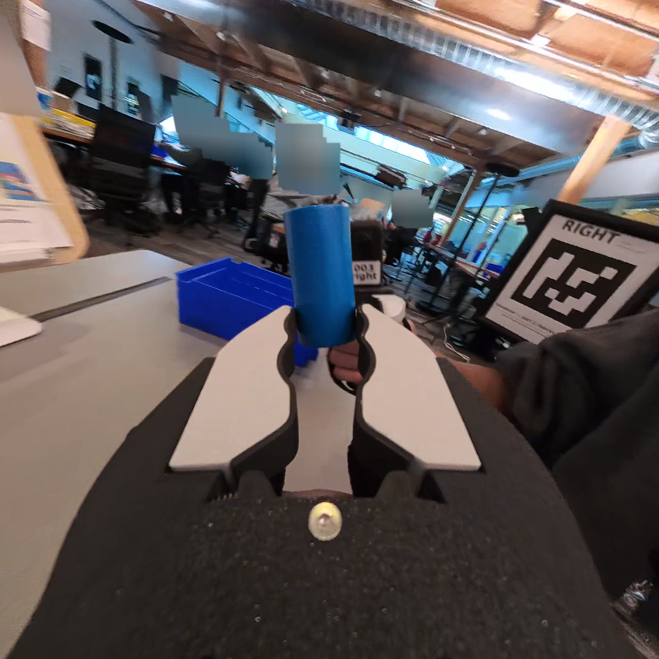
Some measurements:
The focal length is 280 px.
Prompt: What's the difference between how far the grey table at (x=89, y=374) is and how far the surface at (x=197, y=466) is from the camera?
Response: Approximately 30.7 centimeters

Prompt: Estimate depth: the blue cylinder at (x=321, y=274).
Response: Approximately 11.7 centimeters

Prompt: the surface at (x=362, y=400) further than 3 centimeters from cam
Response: Yep

